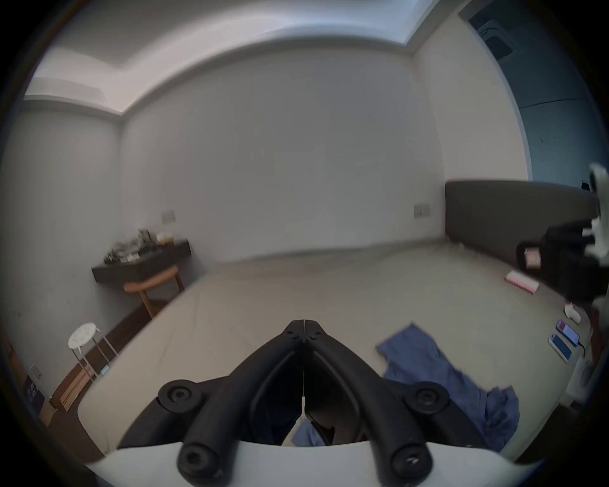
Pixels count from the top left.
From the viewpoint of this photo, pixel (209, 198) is 1.29 m away.
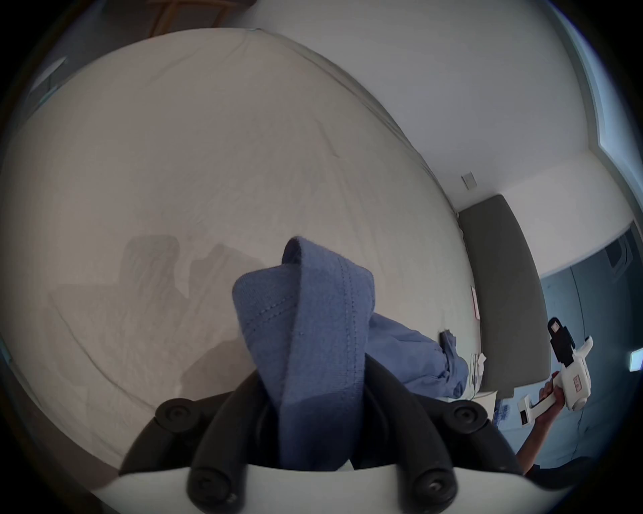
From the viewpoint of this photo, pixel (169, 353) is 0.10 m away.
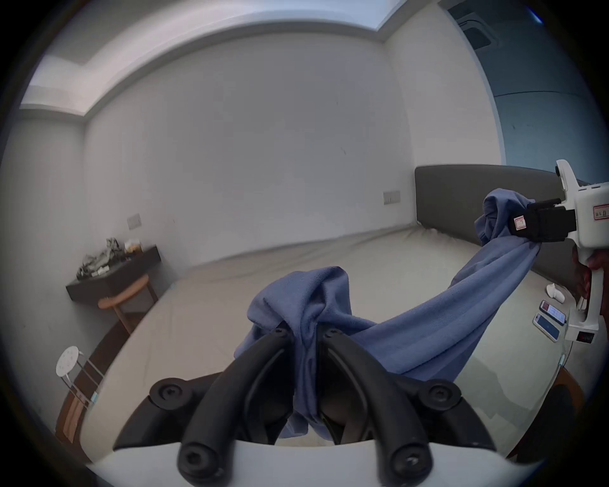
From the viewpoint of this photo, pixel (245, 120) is 1.03 m away.
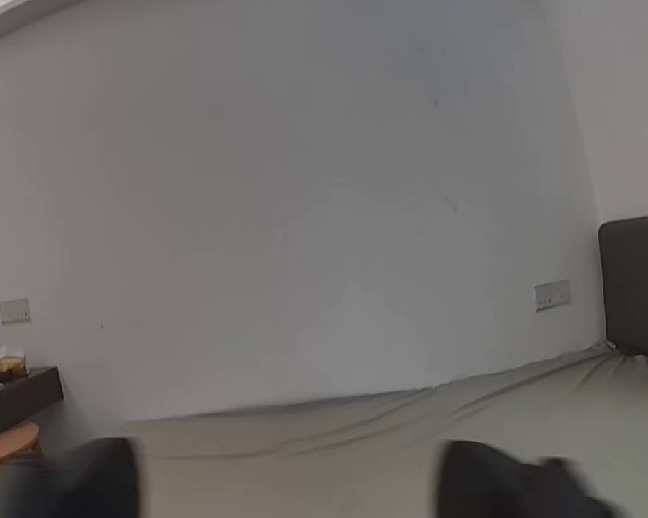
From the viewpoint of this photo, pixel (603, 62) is 1.22 m away.
